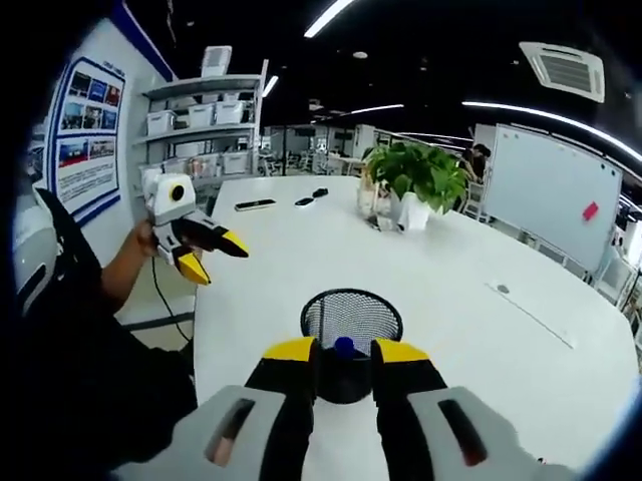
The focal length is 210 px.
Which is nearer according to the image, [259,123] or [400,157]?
[400,157]

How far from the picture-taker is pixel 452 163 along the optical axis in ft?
1.953

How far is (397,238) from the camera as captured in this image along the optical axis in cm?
60.9

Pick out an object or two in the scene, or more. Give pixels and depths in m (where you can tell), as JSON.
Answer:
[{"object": "whiteboard", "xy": [554, 195]}, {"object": "blue cap", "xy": [344, 347], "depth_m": 0.129}, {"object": "holder", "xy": [352, 319], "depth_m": 0.207}]

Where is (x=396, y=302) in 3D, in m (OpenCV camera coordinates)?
(0.104, 0.099, 0.347)

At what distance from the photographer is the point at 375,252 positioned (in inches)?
20.39

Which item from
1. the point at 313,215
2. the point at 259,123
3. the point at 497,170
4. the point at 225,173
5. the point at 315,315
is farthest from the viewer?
the point at 225,173

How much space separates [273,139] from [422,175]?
198.36 inches

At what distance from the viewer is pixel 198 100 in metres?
2.471

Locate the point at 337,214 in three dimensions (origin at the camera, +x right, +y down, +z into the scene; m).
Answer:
(0.004, -0.110, 0.774)

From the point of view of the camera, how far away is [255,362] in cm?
21.5

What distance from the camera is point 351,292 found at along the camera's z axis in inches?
8.23

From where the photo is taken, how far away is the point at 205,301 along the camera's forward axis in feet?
0.977

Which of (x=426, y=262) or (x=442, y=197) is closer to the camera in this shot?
(x=426, y=262)

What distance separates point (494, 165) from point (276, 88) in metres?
4.729

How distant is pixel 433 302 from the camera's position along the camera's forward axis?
13.77 inches

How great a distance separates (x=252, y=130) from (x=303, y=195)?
1702 millimetres

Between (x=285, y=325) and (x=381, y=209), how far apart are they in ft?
1.980
